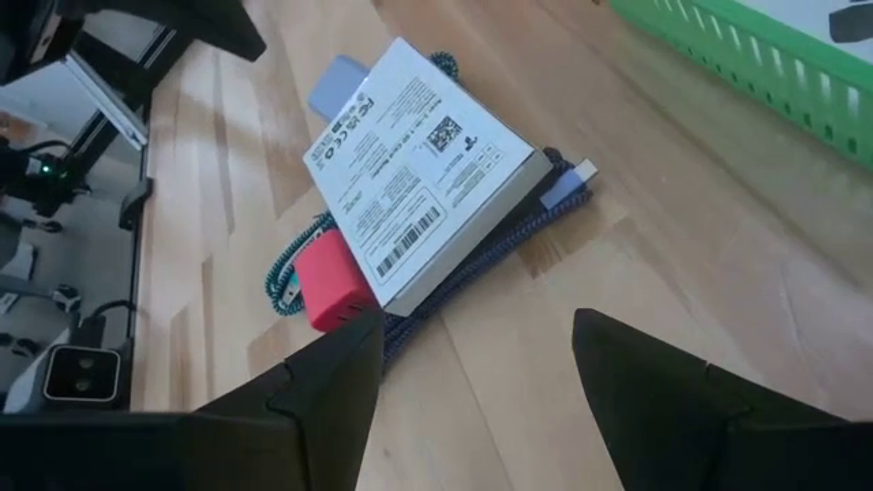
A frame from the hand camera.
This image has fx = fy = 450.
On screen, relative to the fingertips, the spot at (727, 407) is lower.
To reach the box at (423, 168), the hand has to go left.
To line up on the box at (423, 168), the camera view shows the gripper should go up.
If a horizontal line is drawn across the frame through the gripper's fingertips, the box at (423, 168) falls above it.
